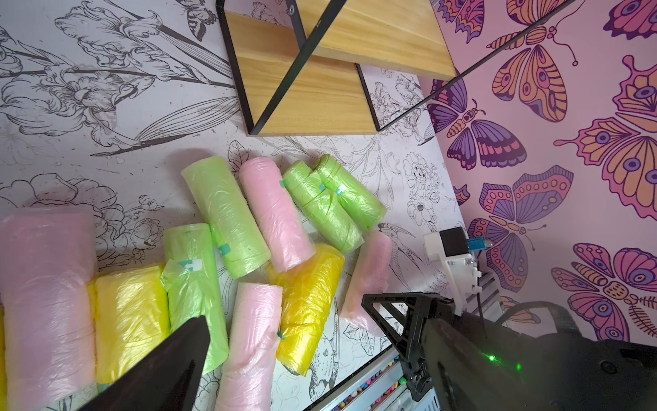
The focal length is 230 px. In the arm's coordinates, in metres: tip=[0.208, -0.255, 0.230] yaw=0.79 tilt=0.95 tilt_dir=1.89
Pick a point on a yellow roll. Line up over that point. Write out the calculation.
Yellow roll: at (309, 283)
Where the gripper would land: (223, 305)
Error right in the image ≈ 0.098 m
Error up in the image ≈ 0.021 m
Image right, in the arm's axes = (cos(yaw), sin(yaw)) = (cos(0.79), sin(0.79)) = (0.704, 0.710)
Image up, in the arm's axes = (-sin(yaw), cos(yaw)) = (-0.710, 0.704)
Move = error right · image right + error up · image up = 0.098 · (0.704, 0.710) + 0.021 · (-0.710, 0.704) = (0.054, 0.084) m
New position = tip + move = (0.208, -0.255) + (0.054, 0.084) = (0.262, -0.171) m
Distance to move = √(0.054² + 0.084²) = 0.100 m
Lined up to begin with (within 0.02 m)? 0.100 ≥ 0.02, so no
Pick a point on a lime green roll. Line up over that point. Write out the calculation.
Lime green roll: at (366, 209)
Where the gripper would land: (223, 305)
Error right in the image ≈ 0.201 m
Error up in the image ≈ 0.128 m
Image right, in the arm's axes = (cos(yaw), sin(yaw)) = (cos(0.79), sin(0.79)) = (0.704, 0.710)
Image up, in the arm's axes = (-sin(yaw), cos(yaw)) = (-0.710, 0.704)
Move = error right · image right + error up · image up = 0.201 · (0.704, 0.710) + 0.128 · (-0.710, 0.704) = (0.051, 0.233) m
New position = tip + move = (0.208, -0.255) + (0.051, 0.233) = (0.259, -0.022) m
Distance to move = √(0.051² + 0.233²) = 0.239 m
Lined up to begin with (within 0.02 m)? 0.239 ≥ 0.02, so no
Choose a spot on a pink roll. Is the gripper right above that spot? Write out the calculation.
Pink roll: at (291, 244)
Where the gripper would land: (223, 305)
Error right in the image ≈ 0.070 m
Error up in the image ≈ 0.063 m
Image right, in the arm's axes = (cos(yaw), sin(yaw)) = (cos(0.79), sin(0.79)) = (0.704, 0.710)
Image up, in the arm's axes = (-sin(yaw), cos(yaw)) = (-0.710, 0.704)
Move = error right · image right + error up · image up = 0.070 · (0.704, 0.710) + 0.063 · (-0.710, 0.704) = (0.005, 0.094) m
New position = tip + move = (0.208, -0.255) + (0.005, 0.094) = (0.213, -0.161) m
Distance to move = √(0.005² + 0.094²) = 0.094 m
Lined up (within 0.02 m)? 0.094 ≥ 0.02, so no
